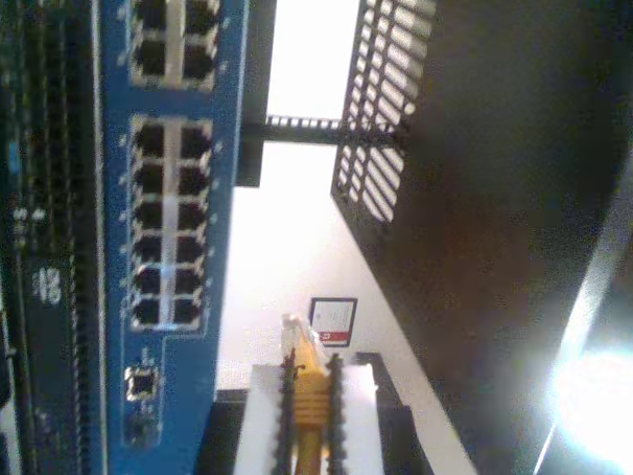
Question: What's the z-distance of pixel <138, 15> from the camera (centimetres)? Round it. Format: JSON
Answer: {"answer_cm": 19}

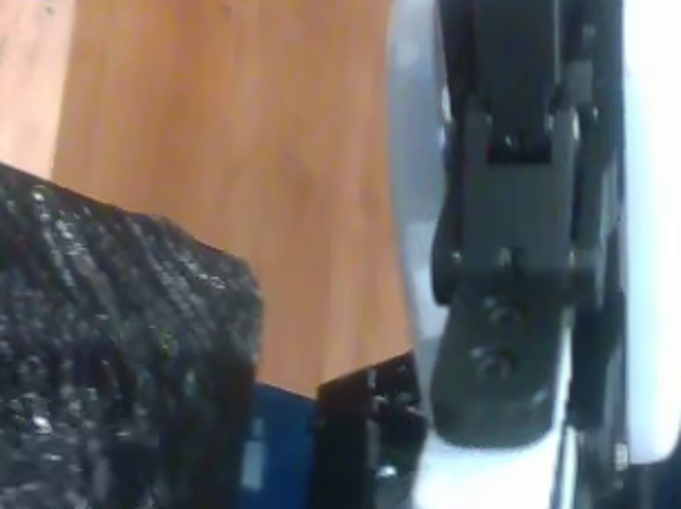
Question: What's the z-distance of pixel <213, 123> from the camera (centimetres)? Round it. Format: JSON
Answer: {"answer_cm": 202}

